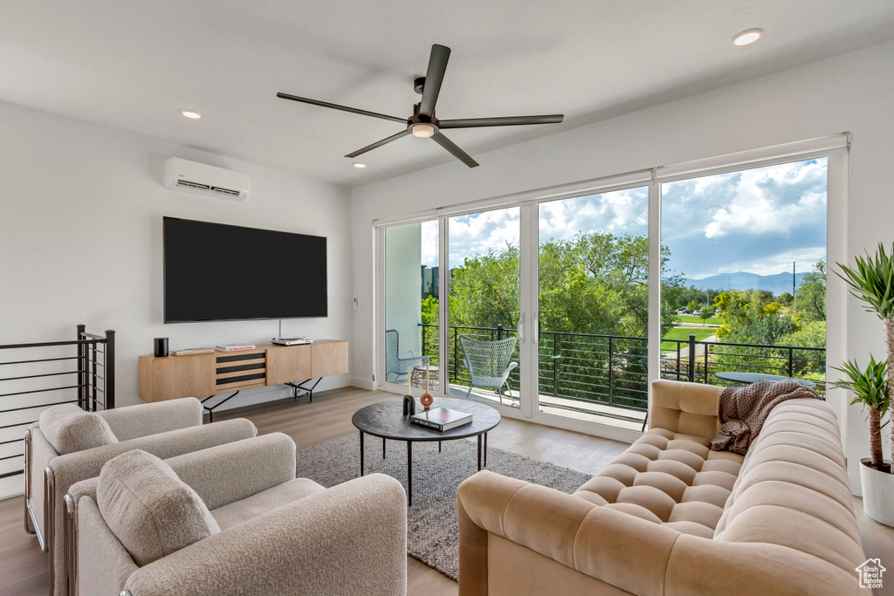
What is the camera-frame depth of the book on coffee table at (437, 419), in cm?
246.3
